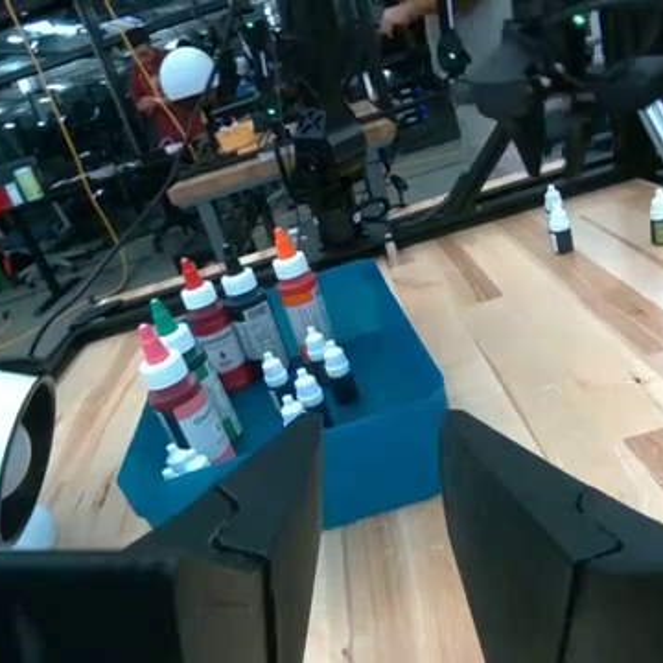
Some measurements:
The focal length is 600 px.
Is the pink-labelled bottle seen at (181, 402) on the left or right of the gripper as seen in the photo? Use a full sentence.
The side of the gripper that the pink-labelled bottle seen at (181, 402) is on is the left.
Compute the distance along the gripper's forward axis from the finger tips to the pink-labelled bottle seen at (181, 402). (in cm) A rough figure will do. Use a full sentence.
The along-axis distance from the fingertips to the pink-labelled bottle seen at (181, 402) works out to 24 cm.
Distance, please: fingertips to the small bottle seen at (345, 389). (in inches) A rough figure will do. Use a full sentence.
The separation between the fingertips and the small bottle seen at (345, 389) measures 13 in.
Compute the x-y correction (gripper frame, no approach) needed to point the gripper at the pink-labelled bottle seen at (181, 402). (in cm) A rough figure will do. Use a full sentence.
The in-plane displacement from the gripper axis to the pink-labelled bottle seen at (181, 402) amounts to 10 cm left and 11 cm down.
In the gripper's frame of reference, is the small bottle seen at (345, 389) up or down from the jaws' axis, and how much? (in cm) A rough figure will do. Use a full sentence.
The up/down offset of the small bottle seen at (345, 389) from the tool axis, in the end effector's frame, is 14 cm down.
